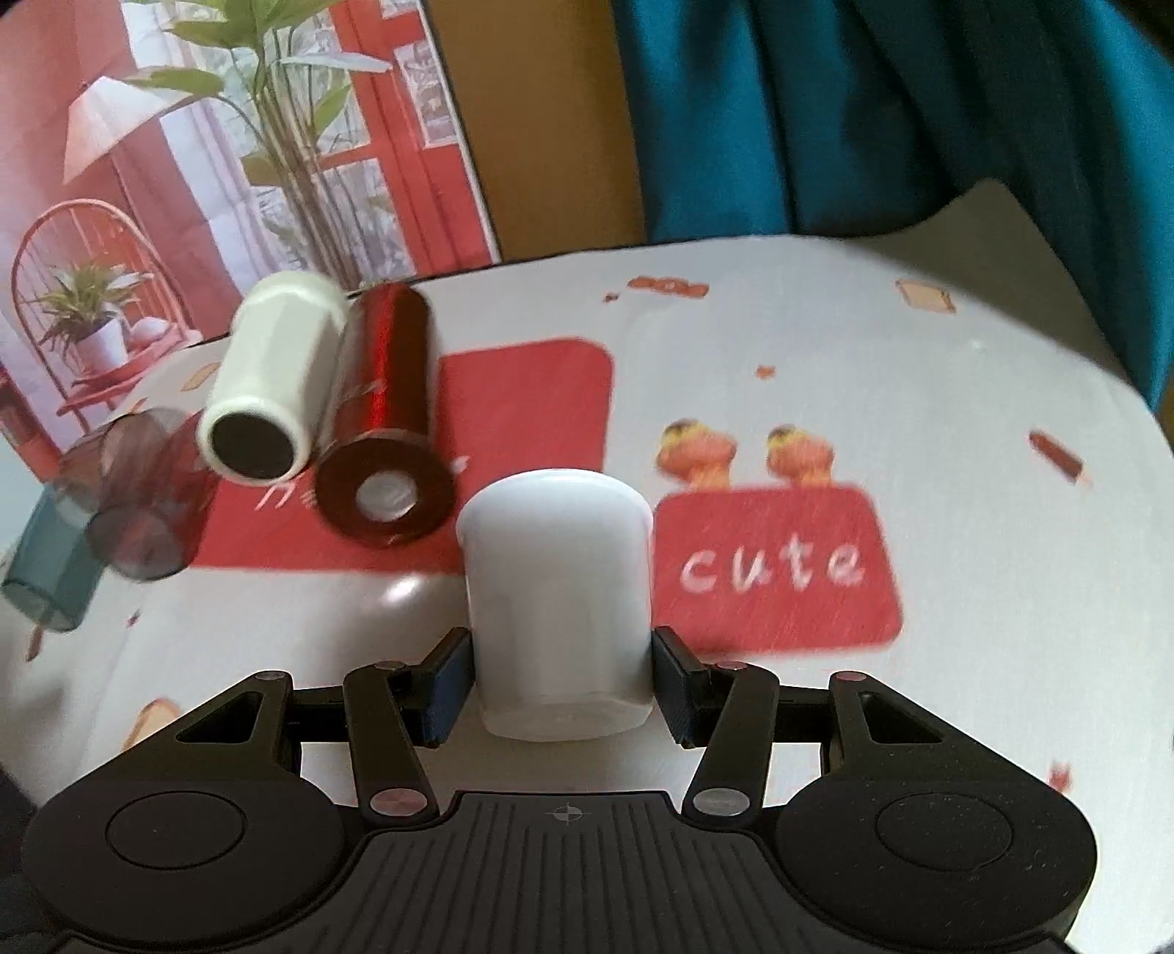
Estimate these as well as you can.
Does a tool sliding straight from the white cup to the white faceted bottle at [268, 382] move toward the image's left edge?
yes
With y measured upward from the image's bottom edge, is the y of the white cup greater than the y of the white faceted bottle at [268, 382]?
no
If I want to set a napkin beside the white cup on the side away from the white faceted bottle at [268, 382], which side of the white cup is that in the image, right or left?
right
